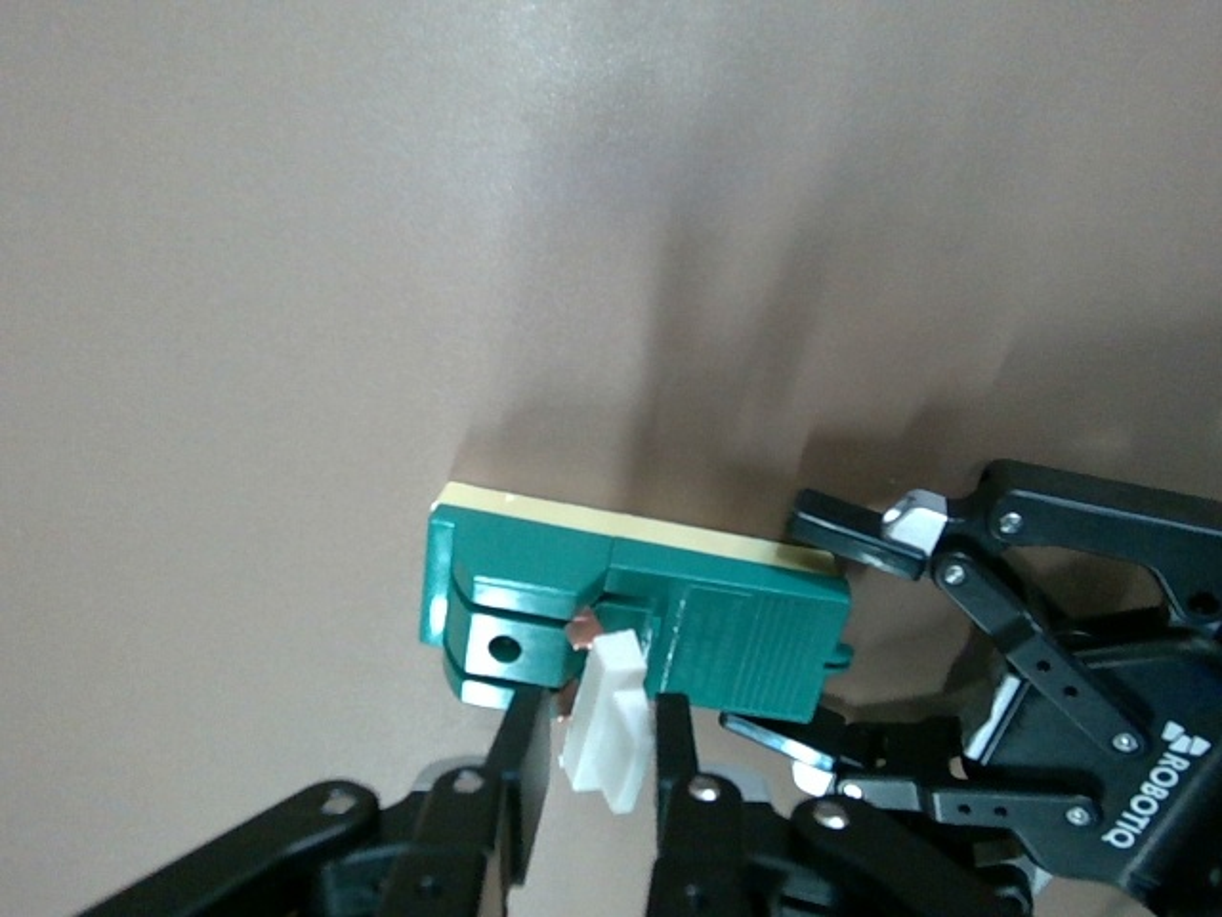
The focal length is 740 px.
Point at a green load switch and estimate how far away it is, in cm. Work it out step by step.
Position in the image: (736, 616)
Opposite edges: (425, 585), (847, 664)
Size in the image = √((847 − 425)² + (664 − 585)²) = 429 px
True size ≈ 12.0 cm
Depth = focal length × true size / size in the image = 740 × 12.0 / 429 = 20.7 cm
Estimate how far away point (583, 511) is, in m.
0.219
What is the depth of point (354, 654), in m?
0.247
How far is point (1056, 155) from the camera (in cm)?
18.2
